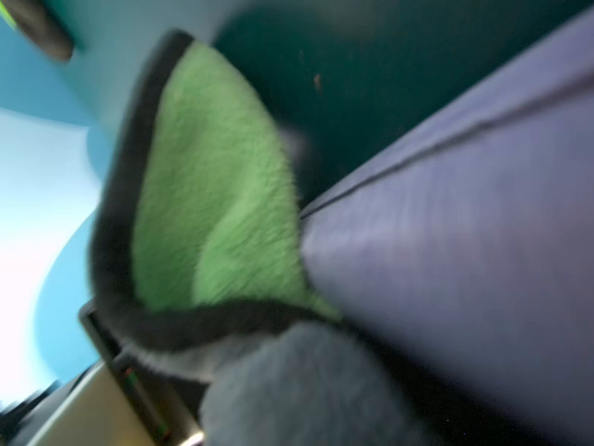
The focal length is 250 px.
Query: How far from the point at column 322, row 113 is the point at column 36, row 66?
[a] 551 mm [b] 1657 mm [c] 2874 mm [d] 956 mm
Result: a
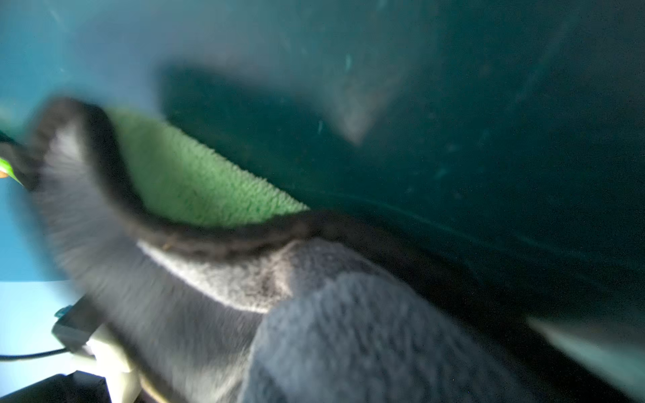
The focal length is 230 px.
Query: How far from the point at column 331, row 62 is the point at column 91, row 384?
[a] 575 mm [b] 285 mm
Result: b
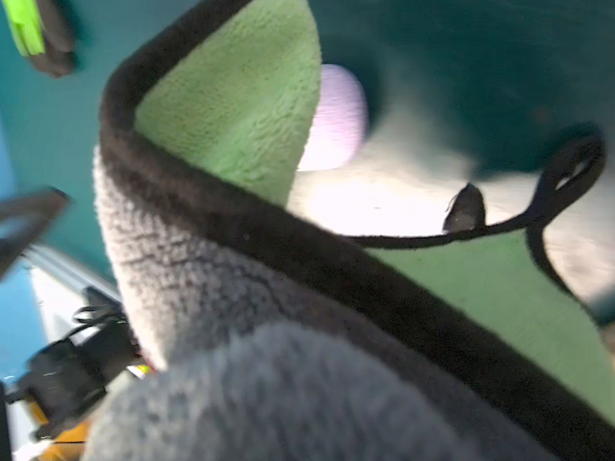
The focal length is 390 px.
Query: How far from the point at column 493, row 60 is the point at column 486, row 186?
[a] 115 mm [b] 35 mm [c] 64 mm [d] 208 mm
Result: c
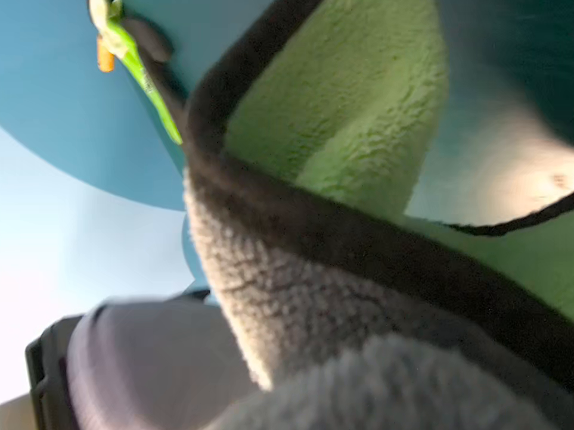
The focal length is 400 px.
Query: How far from the point at column 172, row 86 is the point at column 74, row 189?
[a] 1062 mm [b] 338 mm [c] 599 mm [d] 1883 mm
Result: b
